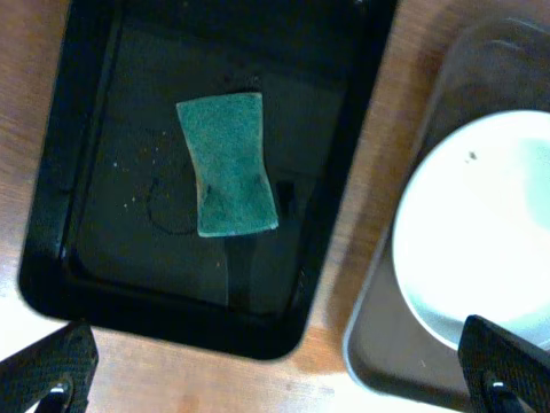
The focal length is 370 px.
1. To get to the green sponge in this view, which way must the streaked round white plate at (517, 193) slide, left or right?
left
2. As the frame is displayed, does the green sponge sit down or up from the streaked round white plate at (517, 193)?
up
